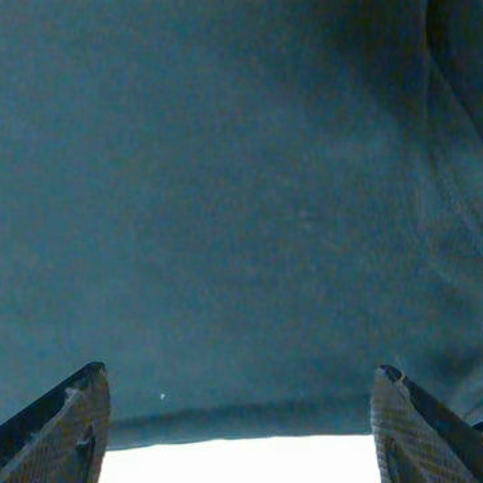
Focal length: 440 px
Compared with the jaws, is the cloth located at <196, 192> on the left or the right? -> Left
What is the forward (approach-axis) distance from the jaw tips to the cloth located at <196, 192>? -> 4.6 inches
Seen from my wrist camera, is the cloth located at <196, 192> above or below my line, and how far? -> 0.3 inches up
